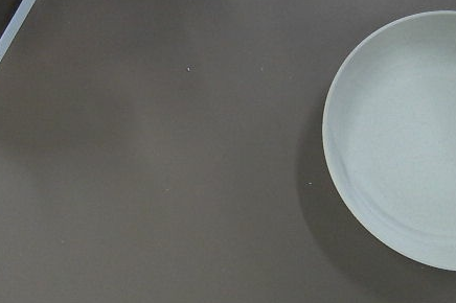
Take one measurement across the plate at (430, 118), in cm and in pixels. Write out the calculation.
True span ≈ 19.6 cm
Opposite edges: (430, 12), (430, 264)
Span in pixels = 264 - 12 = 252 px
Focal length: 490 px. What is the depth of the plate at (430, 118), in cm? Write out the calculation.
Depth = focal length · true span / span in pixels = 490 · 19.6 / 252 = 38.1 cm
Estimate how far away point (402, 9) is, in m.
0.407
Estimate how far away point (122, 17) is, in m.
0.406
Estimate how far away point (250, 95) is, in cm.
39.5
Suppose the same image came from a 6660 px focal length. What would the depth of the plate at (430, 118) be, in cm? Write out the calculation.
Depth = focal length · true span / span in pixels = 6660 · 19.6 / 252 = 518.0 cm
